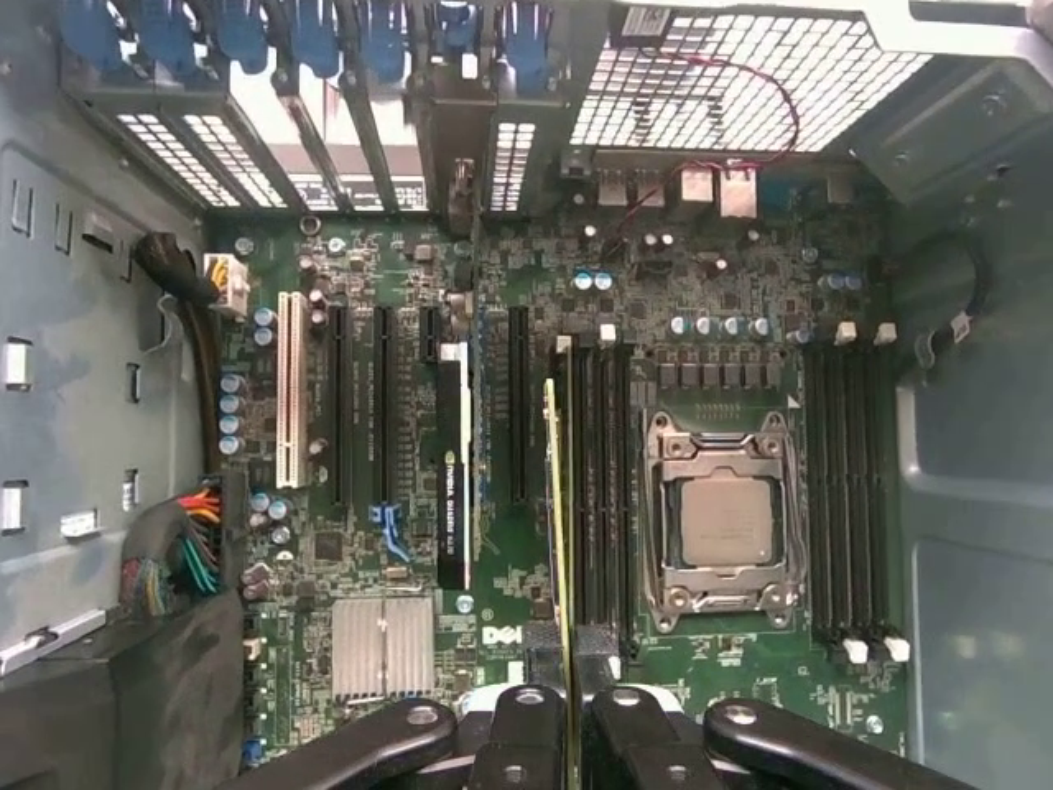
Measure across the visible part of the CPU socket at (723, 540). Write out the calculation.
Actual size ≈ 8.4 cm
Opposite edges: (723, 433), (723, 613)
Size in pixels = 613 - 433 = 180 px
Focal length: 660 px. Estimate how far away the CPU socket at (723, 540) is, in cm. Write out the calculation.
Distance = focal length * actual size / size in pixels = 660 * 8.4 / 180 = 30.8 cm
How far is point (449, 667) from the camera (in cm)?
29.5
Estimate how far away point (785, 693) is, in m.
0.307
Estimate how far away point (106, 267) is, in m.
0.217
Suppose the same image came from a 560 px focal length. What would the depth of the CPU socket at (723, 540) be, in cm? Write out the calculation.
Distance = focal length * actual size / size in pixels = 560 * 8.4 / 180 = 26.1 cm
